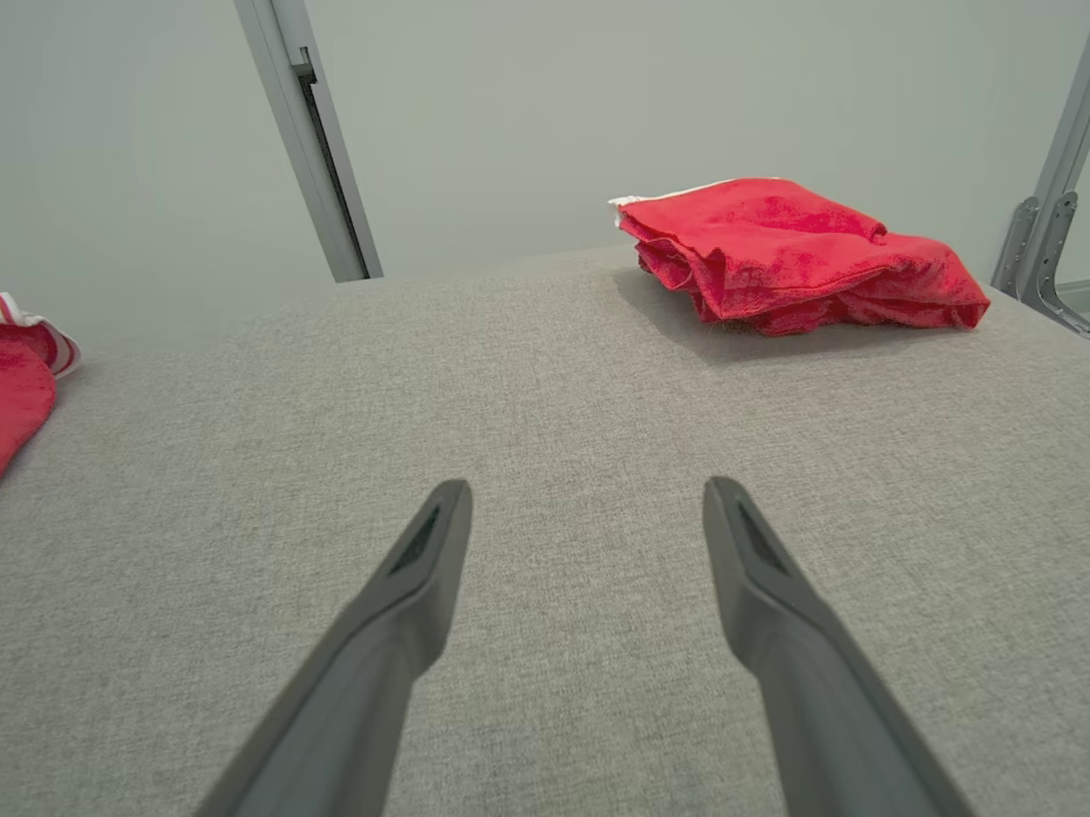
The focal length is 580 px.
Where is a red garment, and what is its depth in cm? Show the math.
Location: (791, 265)
Edge pixels: (639, 261), (950, 249)
Size in the image = sqrt((950 - 639)^2 + (261 - 249)^2) = 311 px
Physical size ≈ 15.4 cm
Distance from the camera = focal length * physical size / size in the image = 580 * 15.4 / 311 = 28.7 cm
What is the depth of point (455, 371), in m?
0.294
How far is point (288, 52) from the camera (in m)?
0.614
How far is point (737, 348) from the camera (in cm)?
29.5
